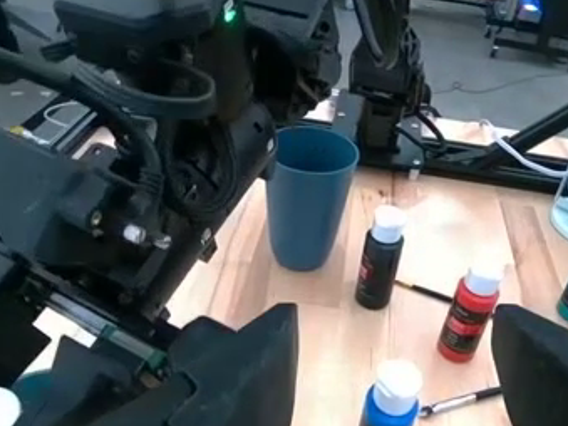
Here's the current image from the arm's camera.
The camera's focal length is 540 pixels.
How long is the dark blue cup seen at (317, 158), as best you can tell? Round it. Approx. 14 cm
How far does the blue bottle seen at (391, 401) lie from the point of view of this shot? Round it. Approx. 32 cm
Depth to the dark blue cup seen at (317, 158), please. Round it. Approx. 52 cm
